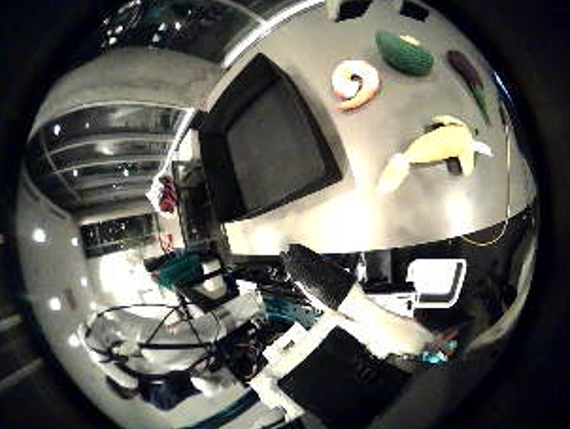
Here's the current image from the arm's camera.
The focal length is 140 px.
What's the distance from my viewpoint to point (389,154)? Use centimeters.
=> It's 26.1 cm away.
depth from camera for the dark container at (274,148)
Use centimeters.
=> About 42.2 cm from the camera.
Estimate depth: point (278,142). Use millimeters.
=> About 410 mm from the camera.
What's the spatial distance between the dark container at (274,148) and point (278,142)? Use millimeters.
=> I'd say 22 mm.
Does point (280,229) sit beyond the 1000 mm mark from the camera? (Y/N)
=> N
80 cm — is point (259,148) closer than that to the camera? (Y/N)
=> Y
